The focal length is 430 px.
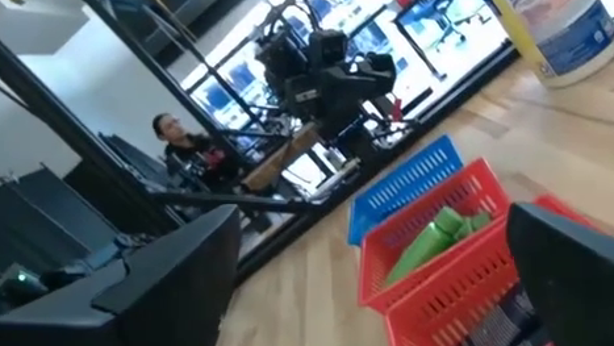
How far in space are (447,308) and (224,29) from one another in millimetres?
4666

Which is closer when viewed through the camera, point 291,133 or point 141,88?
point 291,133

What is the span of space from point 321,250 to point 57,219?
10.635 feet

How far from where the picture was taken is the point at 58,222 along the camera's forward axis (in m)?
3.320

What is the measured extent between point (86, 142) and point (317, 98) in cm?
42.4

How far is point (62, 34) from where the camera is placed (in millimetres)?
4357

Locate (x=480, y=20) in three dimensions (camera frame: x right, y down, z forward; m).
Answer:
(1.761, -1.546, 4.137)

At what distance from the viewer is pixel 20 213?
3128 mm

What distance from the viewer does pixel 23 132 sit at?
3.815 m

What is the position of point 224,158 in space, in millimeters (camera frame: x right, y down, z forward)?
(-407, -75, 2183)

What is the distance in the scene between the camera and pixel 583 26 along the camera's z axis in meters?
0.465

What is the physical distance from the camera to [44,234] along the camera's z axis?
10.298 ft

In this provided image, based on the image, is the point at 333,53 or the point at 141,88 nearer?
the point at 333,53

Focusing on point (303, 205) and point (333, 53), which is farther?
point (303, 205)

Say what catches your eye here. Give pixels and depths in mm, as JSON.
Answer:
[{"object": "bright green bottles", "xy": [431, 240], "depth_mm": 366}]

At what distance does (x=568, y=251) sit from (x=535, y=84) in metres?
0.581

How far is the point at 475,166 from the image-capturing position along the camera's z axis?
0.406m

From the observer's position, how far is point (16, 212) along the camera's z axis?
310.0 centimetres
